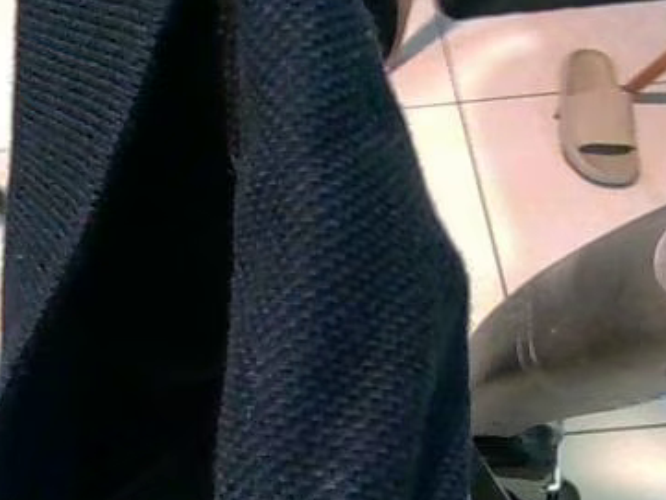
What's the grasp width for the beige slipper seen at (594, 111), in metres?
0.099 m

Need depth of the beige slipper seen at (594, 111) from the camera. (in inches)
43.2 in

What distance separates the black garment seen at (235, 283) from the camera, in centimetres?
6.3 cm

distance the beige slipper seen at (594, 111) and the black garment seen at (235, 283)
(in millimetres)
1149 mm

